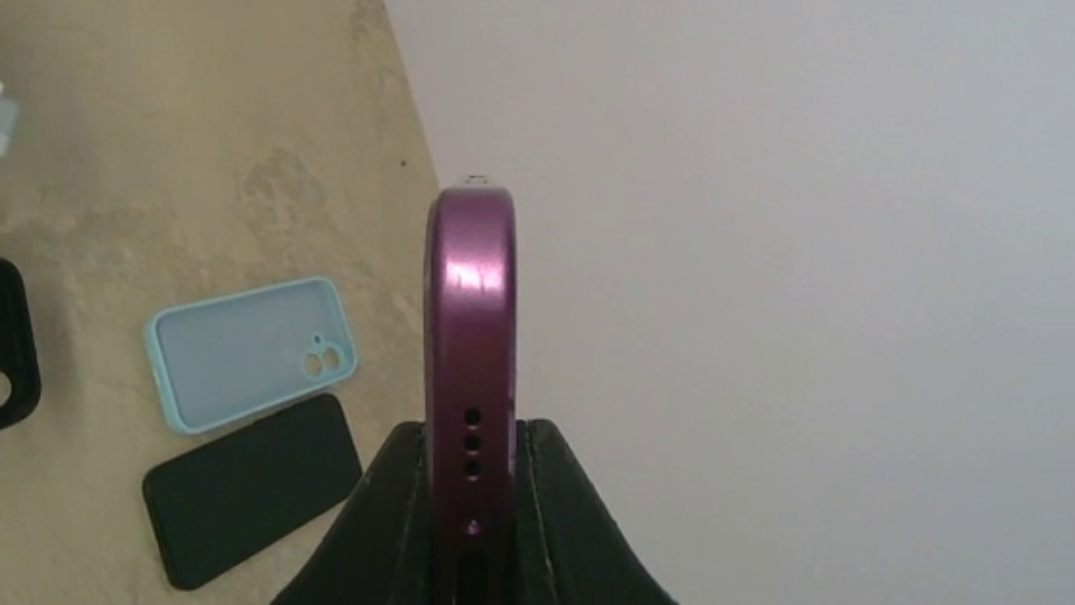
> What's the black phone's width?
Approximately 7.2cm.
> What depth does the camera see the black phone at?
The depth is 45.9cm.
